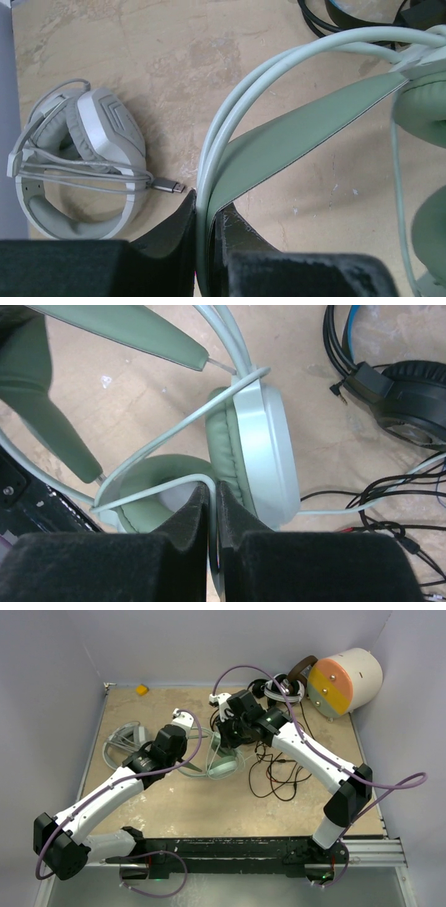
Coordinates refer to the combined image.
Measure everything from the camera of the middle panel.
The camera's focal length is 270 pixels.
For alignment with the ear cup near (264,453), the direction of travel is right.
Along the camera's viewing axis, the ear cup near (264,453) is 5 inches out.
